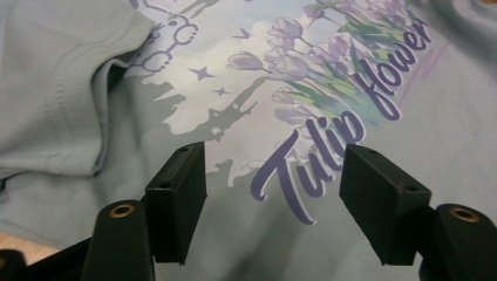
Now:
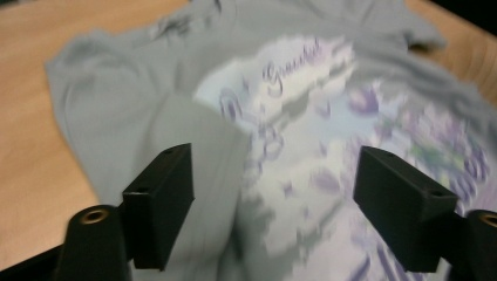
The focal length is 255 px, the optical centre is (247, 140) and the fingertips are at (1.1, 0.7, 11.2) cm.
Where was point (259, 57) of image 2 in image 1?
out of view
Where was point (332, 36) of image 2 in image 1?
out of view
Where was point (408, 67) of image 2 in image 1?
out of view
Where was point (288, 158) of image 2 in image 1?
[203, 42]
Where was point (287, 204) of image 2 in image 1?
[200, 85]
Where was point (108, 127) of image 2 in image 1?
out of view
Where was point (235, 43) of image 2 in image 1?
out of view
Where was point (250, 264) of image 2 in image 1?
[149, 141]
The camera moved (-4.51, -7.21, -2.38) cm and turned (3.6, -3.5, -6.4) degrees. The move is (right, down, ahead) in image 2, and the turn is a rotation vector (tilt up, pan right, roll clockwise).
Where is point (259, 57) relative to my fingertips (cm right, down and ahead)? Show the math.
Match in image 1: out of view, so can't triangulate
Estimated depth ≈ 23.7 cm
Right of the camera = (x − centre x) × depth ÷ focal length = (259 − 247) × 23.7 ÷ 255 = 1.1 cm
Down from the camera = (y − centre y) × depth ÷ focal length = (57 − 140) × 23.7 ÷ 255 = -7.7 cm
Offset = (right, down, depth) − fingertips = (1.1, -7.7, 23.7) − (1.1, 0.7, 11.2) = (0.0, -8.4, 12.5) cm
Would closing now pinch that exact spot? no
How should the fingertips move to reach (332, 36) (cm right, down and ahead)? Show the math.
Match in image 1: out of view, so can't triangulate
Estimated depth ≈ 27.0 cm
Right of the camera = (x − centre x) × depth ÷ focal length = (332 − 247) × 27.0 ÷ 255 = 9.0 cm
Down from the camera = (y − centre y) × depth ÷ focal length = (36 − 140) × 27.0 ÷ 255 = -11.0 cm
Offset = (right, down, depth) − fingertips = (9.0, -11.0, 27.0) − (1.1, 0.7, 11.2) = (7.9, -11.7, 15.8) cm
Would closing now pinch that exact spot? no
